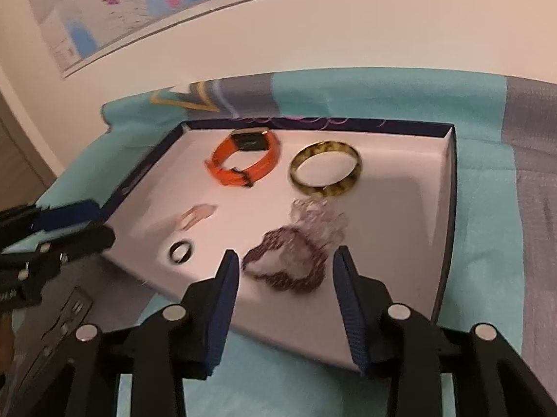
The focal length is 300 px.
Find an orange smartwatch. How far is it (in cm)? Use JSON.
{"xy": [243, 140], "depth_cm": 29.6}
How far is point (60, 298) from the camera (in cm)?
22.9
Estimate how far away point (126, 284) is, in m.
0.224
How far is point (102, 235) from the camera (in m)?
0.165
